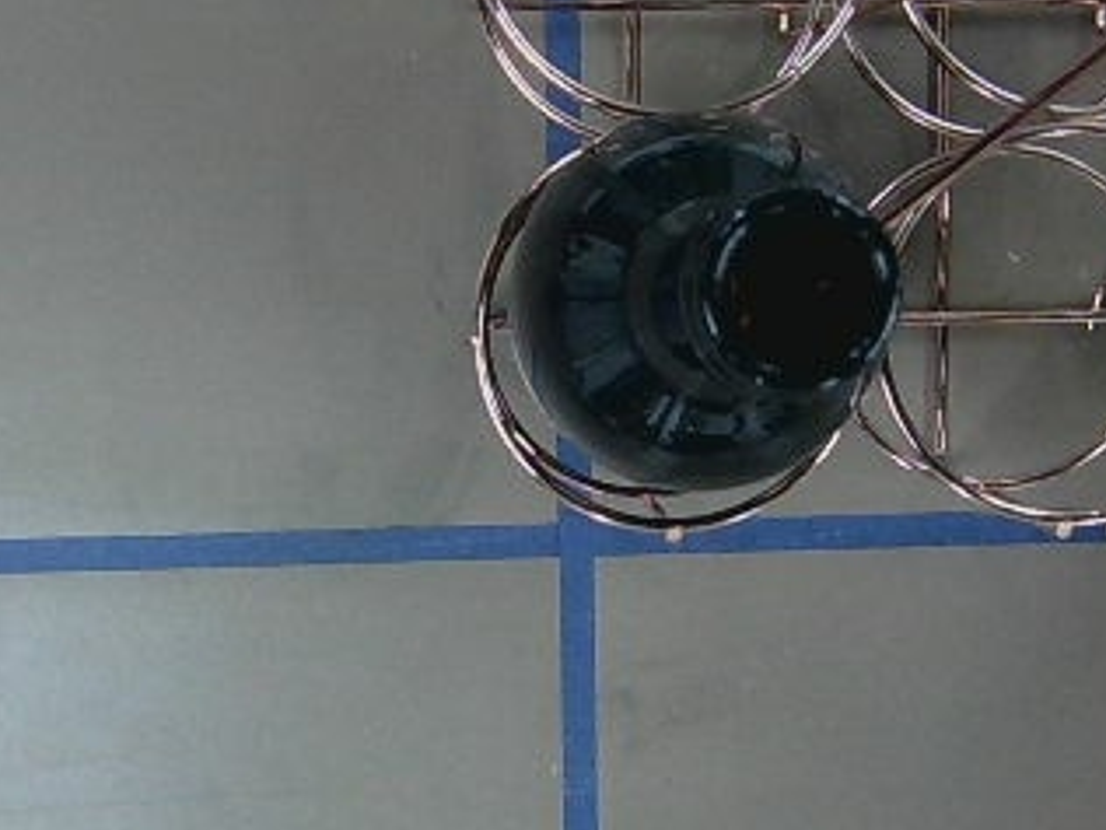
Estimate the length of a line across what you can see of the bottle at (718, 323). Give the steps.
Physical size: about 7.2 cm
Edges: (561, 166), (831, 436)
Apparent size = sqrt((831 - 561)^2 + (436 - 166)^2) = 382 px
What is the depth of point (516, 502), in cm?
46.4
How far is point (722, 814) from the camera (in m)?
0.474
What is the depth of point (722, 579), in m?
0.468
